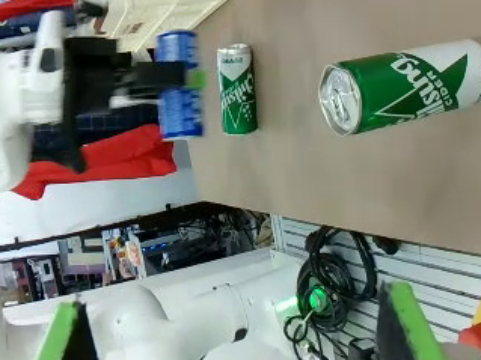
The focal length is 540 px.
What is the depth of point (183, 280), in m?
2.117
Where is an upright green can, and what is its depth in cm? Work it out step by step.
Location: (406, 88)
Opposite edges: (401, 52), (413, 120)
Apparent size = √((413 − 401)² + (120 − 52)²) = 69 px
True size ≈ 4.8 cm
Depth = focal length × true size ÷ apparent size = 540 × 4.8 ÷ 69 = 37.6 cm
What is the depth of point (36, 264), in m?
3.378
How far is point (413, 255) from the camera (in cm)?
75.6
